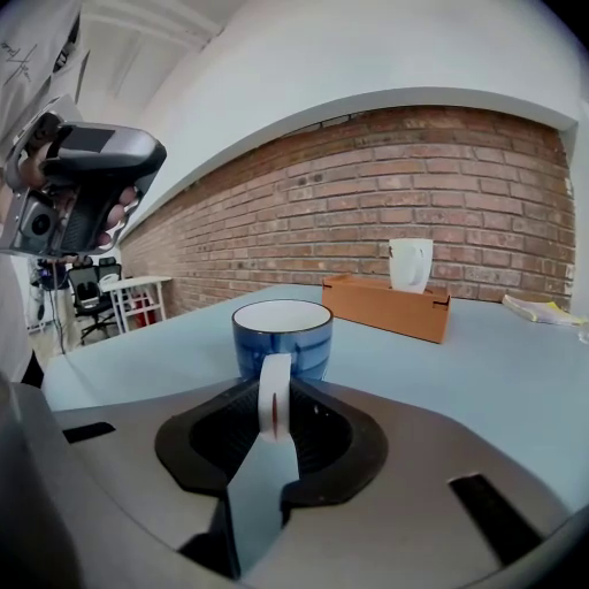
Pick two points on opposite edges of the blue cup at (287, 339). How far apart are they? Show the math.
Real size ≈ 7.0 cm
Edge pixels: (234, 339), (331, 339)
Size in pixels = 331 - 234 = 97 px
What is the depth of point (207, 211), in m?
1.020
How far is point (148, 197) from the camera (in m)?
1.286
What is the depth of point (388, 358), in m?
0.200
